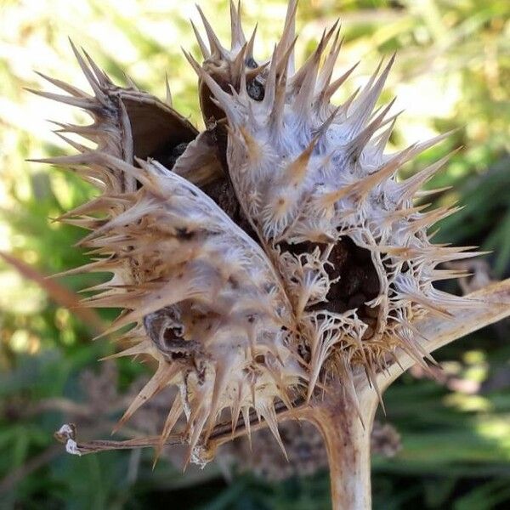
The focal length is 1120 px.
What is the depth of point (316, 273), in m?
0.123
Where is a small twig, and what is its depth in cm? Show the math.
Location: (105, 444)
Edges: (56, 439), (184, 442)
Span in the image = sqrt((184 - 56)^2 + (442 - 439)^2) = 128 px
Physical span: about 1.6 cm
Distance = focal length * physical span / span in the image = 1120 * 1.6 / 128 = 14.0 cm
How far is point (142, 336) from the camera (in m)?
0.126
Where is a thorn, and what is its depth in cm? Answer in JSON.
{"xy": [168, 91], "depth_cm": 14.0}
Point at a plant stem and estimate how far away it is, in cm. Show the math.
Location: (347, 448)
Edges: (341, 395), (354, 509)
Span in the image = sqrt((354 - 341)^2 + (509 - 395)^2) = 115 px
Physical span: about 1.4 cm
Distance = focal length * physical span / span in the image = 1120 * 1.4 / 115 = 13.6 cm
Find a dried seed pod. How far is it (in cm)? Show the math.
Location: (337, 210)
Edges: (292, 2), (391, 353)
Span in the image = sqrt((391 - 292)^2 + (353 - 2)^2) = 365 px
Physical span: about 4.1 cm
Distance = focal length * physical span / span in the image = 1120 * 4.1 / 365 = 12.6 cm
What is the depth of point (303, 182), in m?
0.123
